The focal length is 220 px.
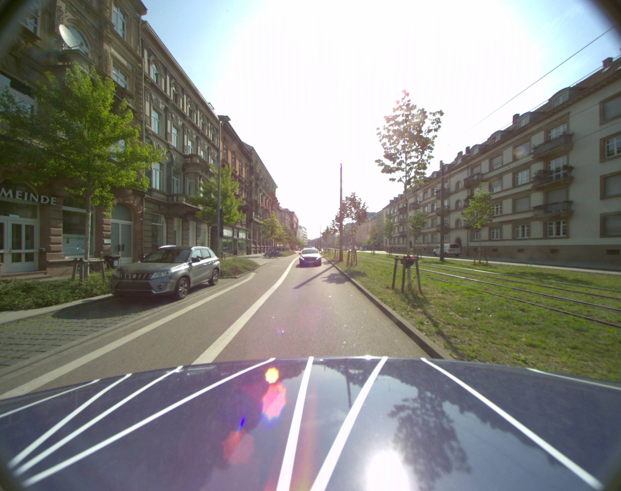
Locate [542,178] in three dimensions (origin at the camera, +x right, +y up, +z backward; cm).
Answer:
(2438, 738, -2305)

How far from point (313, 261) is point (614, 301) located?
1393 cm

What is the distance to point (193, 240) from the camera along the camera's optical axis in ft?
69.6

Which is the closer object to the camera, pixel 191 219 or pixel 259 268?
pixel 259 268

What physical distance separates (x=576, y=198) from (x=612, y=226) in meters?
3.59

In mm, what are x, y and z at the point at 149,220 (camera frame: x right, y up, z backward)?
(-11311, 1923, -15161)

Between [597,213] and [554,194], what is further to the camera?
[554,194]

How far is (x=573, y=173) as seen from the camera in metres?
20.3

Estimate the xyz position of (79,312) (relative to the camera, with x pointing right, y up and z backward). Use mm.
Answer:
(-5894, -1636, -5541)

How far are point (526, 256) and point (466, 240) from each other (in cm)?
1020

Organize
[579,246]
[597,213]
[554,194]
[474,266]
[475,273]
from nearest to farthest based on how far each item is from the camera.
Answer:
[475,273] < [474,266] < [597,213] < [579,246] < [554,194]

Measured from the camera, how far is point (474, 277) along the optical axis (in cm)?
1148

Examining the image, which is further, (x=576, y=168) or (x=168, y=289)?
(x=576, y=168)

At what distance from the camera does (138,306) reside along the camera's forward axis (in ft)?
20.5

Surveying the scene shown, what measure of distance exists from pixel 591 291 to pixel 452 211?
114 feet

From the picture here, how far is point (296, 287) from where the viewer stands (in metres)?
9.24

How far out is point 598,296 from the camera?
7.15 meters

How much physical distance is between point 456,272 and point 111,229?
822 inches

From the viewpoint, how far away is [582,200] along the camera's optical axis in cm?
1960

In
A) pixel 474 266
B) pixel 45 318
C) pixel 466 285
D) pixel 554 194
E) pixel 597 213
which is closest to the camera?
pixel 45 318

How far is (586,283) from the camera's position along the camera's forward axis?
9.45 m

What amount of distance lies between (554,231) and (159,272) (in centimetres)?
3326

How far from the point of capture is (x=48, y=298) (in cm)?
560
